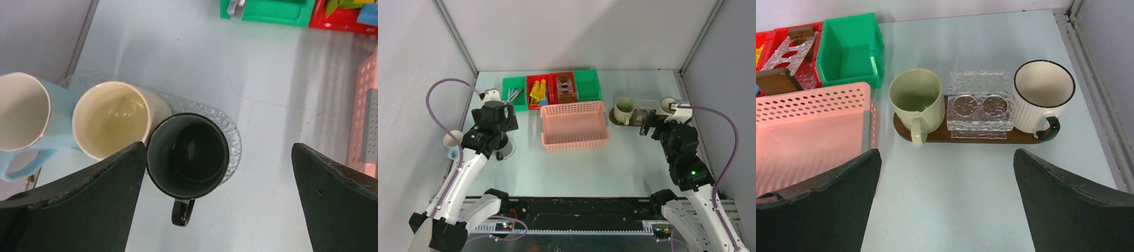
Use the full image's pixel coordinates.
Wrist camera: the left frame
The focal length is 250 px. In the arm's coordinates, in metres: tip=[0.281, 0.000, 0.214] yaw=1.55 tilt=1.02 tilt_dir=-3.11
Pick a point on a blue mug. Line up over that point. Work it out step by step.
Blue mug: at (14, 111)
Going straight down, the gripper lands at: (231, 153)
Error right in the image ≈ -0.240 m
Error up in the image ≈ 0.045 m
Image right, in the arm's axes = (cos(yaw), sin(yaw)) = (cos(1.55), sin(1.55)) = (0.021, 1.000)
Image up, in the arm's axes = (-sin(yaw), cos(yaw)) = (-1.000, 0.021)
Move = error right × image right + error up × image up = -0.240 × (0.021, 1.000) + 0.045 × (-1.000, 0.021) = (-0.050, -0.239) m
Goal = tip + move = (0.281, 0.000) + (-0.050, -0.239) = (0.231, -0.239) m
Distance to move = √((-0.050)² + (-0.239)²) = 0.244 m
Lined up before the move (within 0.02 m)? 0.244 ≥ 0.02, so no
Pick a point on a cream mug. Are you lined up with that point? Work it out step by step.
Cream mug: at (113, 119)
Going straight down, the gripper lands at: (231, 153)
Error right in the image ≈ -0.165 m
Error up in the image ≈ 0.048 m
Image right, in the arm's axes = (cos(yaw), sin(yaw)) = (cos(1.55), sin(1.55)) = (0.021, 1.000)
Image up, in the arm's axes = (-sin(yaw), cos(yaw)) = (-1.000, 0.021)
Move = error right × image right + error up × image up = -0.165 × (0.021, 1.000) + 0.048 × (-1.000, 0.021) = (-0.051, -0.164) m
Goal = tip + move = (0.281, 0.000) + (-0.051, -0.164) = (0.230, -0.164) m
Distance to move = √((-0.051)² + (-0.164)²) = 0.172 m
Lined up (within 0.02 m)? 0.172 ≥ 0.02, so no
